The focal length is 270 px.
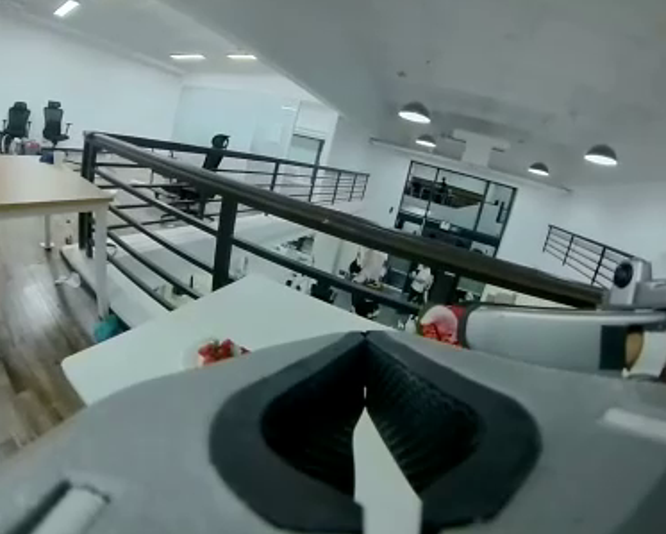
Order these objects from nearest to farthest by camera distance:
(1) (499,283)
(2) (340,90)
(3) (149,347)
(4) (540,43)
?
(3) (149,347)
(1) (499,283)
(4) (540,43)
(2) (340,90)

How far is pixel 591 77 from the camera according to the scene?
2.54 meters

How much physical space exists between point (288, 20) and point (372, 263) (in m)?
7.75

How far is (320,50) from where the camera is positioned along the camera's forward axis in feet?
10.83

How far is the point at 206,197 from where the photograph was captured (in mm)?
3100

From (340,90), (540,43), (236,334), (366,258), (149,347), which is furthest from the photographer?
(366,258)

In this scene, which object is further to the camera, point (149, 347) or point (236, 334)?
point (236, 334)

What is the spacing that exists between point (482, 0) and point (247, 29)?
10.314ft

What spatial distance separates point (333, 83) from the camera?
4.11 meters

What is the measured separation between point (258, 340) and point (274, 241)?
3.80 m

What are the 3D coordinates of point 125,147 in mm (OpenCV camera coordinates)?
(-1233, -626, 1285)

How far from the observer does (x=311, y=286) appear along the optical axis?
6988mm

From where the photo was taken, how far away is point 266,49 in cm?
253.6

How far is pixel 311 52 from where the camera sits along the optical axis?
10.411ft

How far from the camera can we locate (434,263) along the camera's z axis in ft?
2.60

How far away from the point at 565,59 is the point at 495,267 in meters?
4.81

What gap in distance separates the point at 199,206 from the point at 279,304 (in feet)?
9.07

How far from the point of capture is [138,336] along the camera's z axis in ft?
1.73

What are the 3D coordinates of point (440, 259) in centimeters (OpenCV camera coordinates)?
(32.1, -1.4, 77.8)

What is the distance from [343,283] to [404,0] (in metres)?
4.31

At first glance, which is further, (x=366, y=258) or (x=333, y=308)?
(x=366, y=258)

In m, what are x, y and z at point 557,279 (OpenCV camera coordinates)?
(0.679, 0.071, 0.676)
